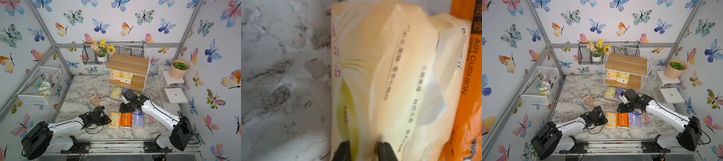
Q: How far back from the lens is the peach pack at x=392, y=74? Round it.
A: 7 centimetres
Q: How much should the claw move across and up or down to aim at the peach pack at x=392, y=74? Round it.
A: 1 centimetre right; 5 centimetres up
